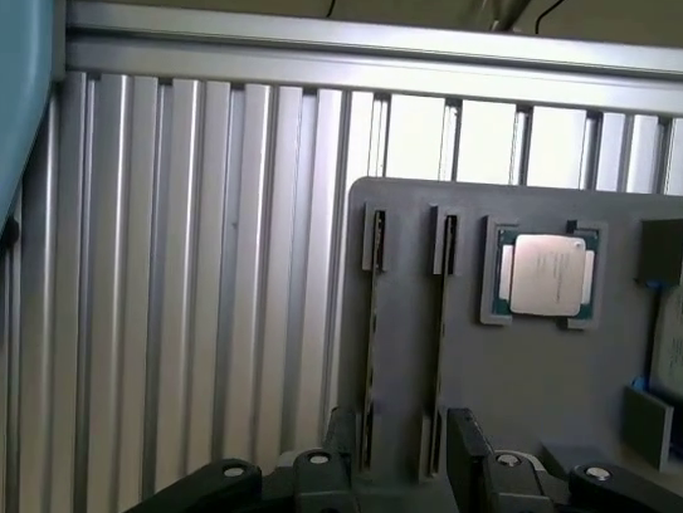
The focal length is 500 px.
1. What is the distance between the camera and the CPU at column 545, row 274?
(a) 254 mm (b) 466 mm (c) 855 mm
a
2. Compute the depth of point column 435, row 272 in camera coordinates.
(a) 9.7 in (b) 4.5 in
a
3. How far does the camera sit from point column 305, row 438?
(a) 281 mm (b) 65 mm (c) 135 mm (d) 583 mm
a
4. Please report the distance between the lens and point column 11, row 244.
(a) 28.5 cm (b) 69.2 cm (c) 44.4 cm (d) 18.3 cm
a
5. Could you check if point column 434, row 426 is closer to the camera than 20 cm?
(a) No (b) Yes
a
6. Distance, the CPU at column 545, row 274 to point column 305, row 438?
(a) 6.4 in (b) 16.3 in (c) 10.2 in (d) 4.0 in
a
